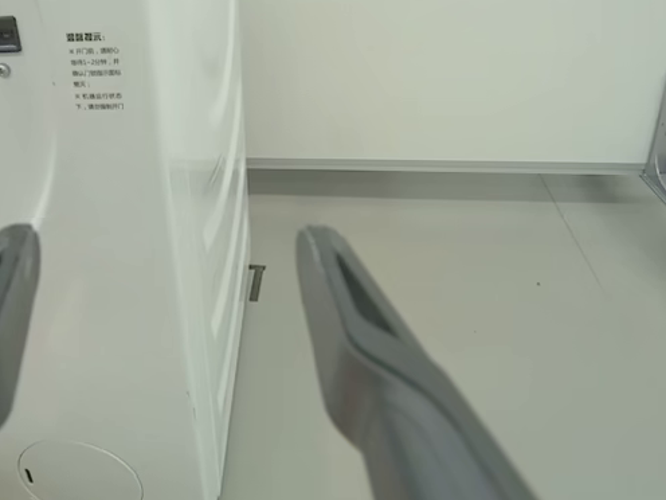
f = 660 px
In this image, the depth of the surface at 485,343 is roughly 83 cm.
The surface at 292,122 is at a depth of 100 cm.
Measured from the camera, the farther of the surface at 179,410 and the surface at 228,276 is the surface at 228,276.
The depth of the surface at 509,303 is 90 cm.
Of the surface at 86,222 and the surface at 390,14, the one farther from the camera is the surface at 390,14.
